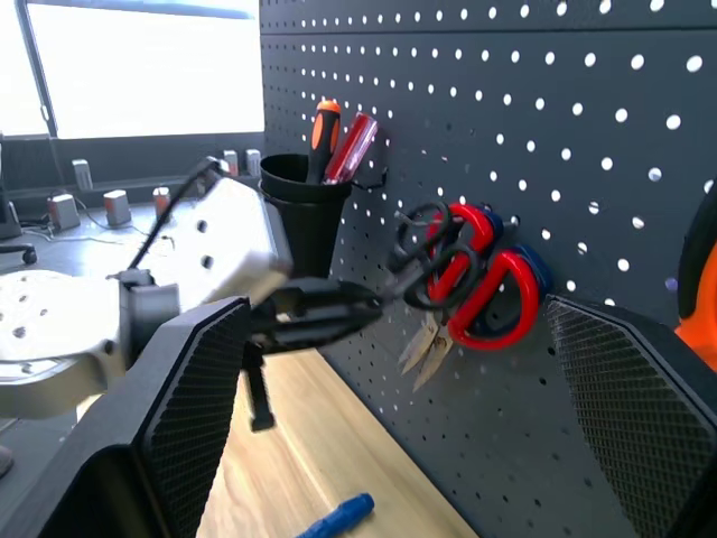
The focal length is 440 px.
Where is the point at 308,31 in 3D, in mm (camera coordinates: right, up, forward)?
(-44, 241, 445)

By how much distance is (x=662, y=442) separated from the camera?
6.7 cm

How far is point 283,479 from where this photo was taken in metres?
0.415

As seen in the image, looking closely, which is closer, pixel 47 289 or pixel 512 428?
pixel 47 289

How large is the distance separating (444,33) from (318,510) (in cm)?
39.4

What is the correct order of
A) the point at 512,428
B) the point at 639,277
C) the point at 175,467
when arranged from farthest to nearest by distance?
the point at 512,428
the point at 639,277
the point at 175,467

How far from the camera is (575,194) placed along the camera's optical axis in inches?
9.14

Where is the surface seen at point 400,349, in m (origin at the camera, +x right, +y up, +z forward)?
(0.046, -0.075, 0.417)

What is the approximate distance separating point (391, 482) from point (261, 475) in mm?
123

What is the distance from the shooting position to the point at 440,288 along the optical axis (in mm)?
282

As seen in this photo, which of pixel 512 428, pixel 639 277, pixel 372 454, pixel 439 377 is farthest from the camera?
pixel 372 454

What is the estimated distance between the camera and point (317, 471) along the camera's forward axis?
424 mm

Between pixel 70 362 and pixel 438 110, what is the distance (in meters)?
0.263

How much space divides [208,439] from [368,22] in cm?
36.4

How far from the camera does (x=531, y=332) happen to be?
10.94 inches

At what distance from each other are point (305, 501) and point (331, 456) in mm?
54

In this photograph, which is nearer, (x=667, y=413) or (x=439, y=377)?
(x=667, y=413)

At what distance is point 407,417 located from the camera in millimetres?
433

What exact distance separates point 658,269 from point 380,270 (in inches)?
9.59

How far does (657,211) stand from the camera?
0.201 m

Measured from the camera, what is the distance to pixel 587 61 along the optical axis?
0.212 m

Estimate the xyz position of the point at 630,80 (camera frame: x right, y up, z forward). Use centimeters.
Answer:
(12.6, 8.6, 19.8)

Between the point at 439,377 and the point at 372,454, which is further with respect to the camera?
the point at 372,454
